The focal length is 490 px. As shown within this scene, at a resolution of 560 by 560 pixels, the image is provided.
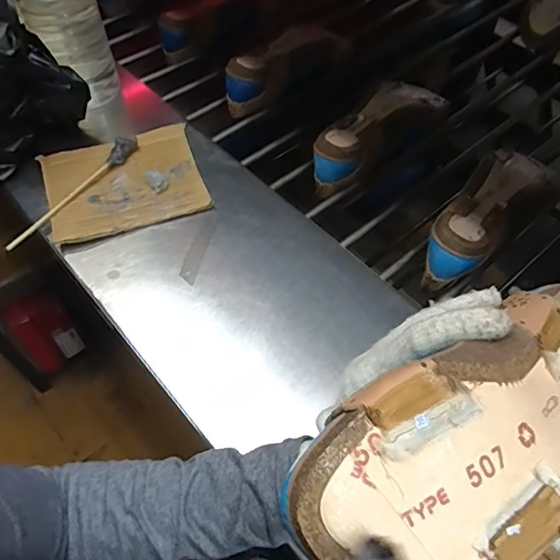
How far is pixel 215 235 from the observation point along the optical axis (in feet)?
1.77

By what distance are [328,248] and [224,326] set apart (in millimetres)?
145

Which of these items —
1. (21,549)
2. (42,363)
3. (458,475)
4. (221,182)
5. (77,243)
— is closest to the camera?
(458,475)

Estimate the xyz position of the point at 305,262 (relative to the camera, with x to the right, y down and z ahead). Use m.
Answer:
(0.027, -0.018, 0.517)

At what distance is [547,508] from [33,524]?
10.44 inches

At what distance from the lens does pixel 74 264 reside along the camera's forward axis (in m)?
0.52

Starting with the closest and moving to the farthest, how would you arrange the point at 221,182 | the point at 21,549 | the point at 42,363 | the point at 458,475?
1. the point at 458,475
2. the point at 21,549
3. the point at 221,182
4. the point at 42,363

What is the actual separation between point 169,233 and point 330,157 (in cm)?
21.9

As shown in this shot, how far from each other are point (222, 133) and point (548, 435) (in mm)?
617

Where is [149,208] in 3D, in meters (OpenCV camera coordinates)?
(-0.149, -0.081, 0.558)

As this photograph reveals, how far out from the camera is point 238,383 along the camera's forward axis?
0.45 m

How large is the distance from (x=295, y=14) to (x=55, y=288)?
735 mm

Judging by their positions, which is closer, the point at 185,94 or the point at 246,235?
the point at 246,235

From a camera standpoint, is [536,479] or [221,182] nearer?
[536,479]

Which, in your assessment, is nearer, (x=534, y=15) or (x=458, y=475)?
(x=458, y=475)

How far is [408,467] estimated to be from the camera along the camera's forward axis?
190 mm

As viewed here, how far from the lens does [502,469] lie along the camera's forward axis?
201 millimetres

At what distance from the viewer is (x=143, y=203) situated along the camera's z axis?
1.836ft

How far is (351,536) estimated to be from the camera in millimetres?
178

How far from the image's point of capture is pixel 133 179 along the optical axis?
0.58m

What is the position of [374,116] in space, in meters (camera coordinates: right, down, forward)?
(0.125, -0.217, 0.649)

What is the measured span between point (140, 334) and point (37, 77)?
11.92 inches

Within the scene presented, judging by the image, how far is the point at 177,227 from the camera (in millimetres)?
546
